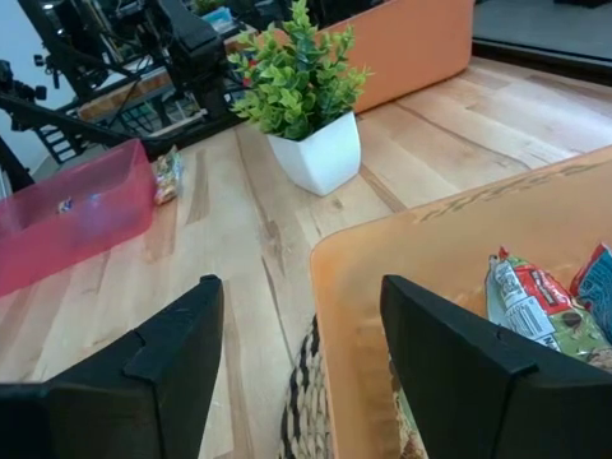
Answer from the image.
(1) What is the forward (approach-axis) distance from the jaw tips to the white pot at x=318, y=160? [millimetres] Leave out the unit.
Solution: 285
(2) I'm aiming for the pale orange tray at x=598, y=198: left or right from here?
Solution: right
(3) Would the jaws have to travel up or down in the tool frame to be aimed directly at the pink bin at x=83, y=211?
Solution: down
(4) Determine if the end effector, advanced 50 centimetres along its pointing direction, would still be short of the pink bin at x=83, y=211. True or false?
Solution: false
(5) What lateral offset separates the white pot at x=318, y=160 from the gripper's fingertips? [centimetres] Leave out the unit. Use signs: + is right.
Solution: 3.2
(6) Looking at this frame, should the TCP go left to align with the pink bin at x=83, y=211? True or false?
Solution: true
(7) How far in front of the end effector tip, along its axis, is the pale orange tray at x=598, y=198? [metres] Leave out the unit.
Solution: 0.110
